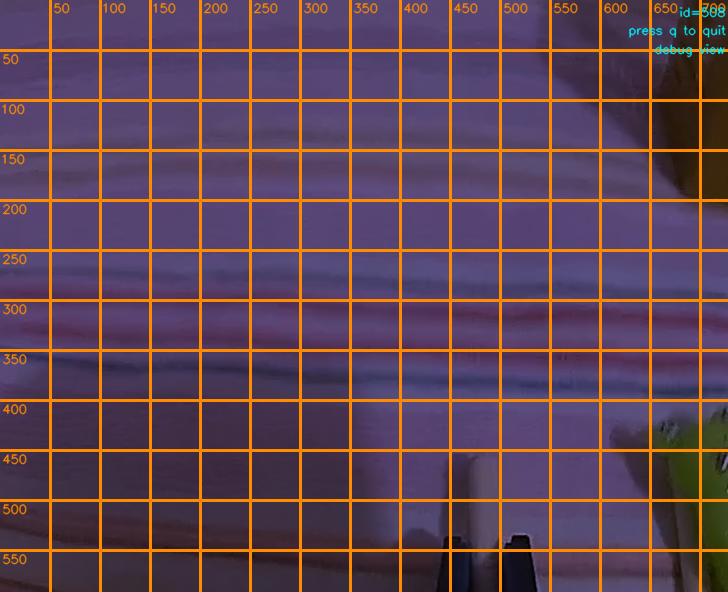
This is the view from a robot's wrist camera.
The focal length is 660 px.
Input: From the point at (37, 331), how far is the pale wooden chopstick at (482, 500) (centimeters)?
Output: 13cm
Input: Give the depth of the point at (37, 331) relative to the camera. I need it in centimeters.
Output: 17cm
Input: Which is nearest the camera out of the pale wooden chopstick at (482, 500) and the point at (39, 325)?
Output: the pale wooden chopstick at (482, 500)
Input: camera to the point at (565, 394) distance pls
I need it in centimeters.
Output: 15cm
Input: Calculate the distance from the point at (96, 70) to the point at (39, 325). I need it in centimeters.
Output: 14cm
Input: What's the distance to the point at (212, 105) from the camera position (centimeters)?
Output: 24cm
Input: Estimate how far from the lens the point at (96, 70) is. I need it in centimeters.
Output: 27cm
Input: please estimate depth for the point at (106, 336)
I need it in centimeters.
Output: 17cm
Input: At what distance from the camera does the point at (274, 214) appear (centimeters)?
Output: 20cm
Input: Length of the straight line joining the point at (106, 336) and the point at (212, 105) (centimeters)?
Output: 11cm
